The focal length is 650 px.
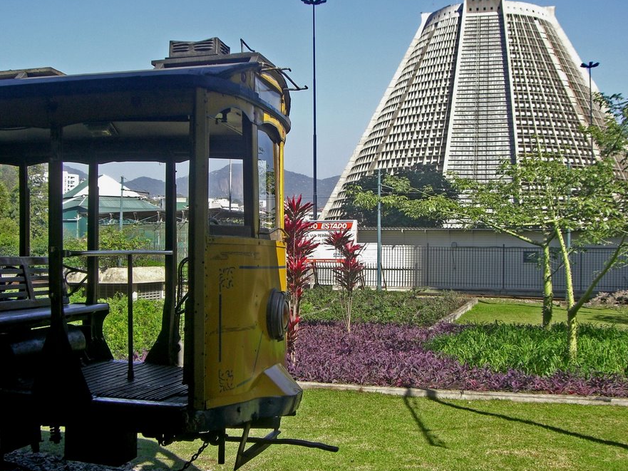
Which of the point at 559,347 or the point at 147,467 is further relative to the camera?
the point at 559,347

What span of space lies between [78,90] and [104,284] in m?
4.99

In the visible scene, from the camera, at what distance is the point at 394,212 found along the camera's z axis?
138ft

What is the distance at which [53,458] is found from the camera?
6.90 metres

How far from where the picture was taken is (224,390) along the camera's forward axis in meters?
4.55

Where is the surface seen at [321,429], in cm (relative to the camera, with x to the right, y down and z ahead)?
(9, 234, 787)

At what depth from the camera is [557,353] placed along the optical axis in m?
10.6

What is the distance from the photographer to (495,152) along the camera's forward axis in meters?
67.2

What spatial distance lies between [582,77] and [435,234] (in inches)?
1892

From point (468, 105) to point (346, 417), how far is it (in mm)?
68845

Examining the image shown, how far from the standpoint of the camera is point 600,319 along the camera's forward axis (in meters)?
18.9

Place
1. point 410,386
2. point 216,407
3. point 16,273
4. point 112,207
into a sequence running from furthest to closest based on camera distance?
point 410,386, point 112,207, point 16,273, point 216,407

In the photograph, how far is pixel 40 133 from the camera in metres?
5.98

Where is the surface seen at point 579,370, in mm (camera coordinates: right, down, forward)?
(4029, 2052, 9864)

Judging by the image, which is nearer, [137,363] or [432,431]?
[137,363]

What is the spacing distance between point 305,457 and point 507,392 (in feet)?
12.4

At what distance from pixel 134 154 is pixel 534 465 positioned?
16.6 ft

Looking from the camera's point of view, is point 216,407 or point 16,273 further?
point 16,273

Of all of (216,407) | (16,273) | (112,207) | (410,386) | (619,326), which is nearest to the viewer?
(216,407)

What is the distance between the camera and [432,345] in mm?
12103

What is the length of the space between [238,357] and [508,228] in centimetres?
921

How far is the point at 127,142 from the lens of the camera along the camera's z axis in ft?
20.0

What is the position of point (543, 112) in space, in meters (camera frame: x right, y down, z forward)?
(23.81, -12.72, 67.74)
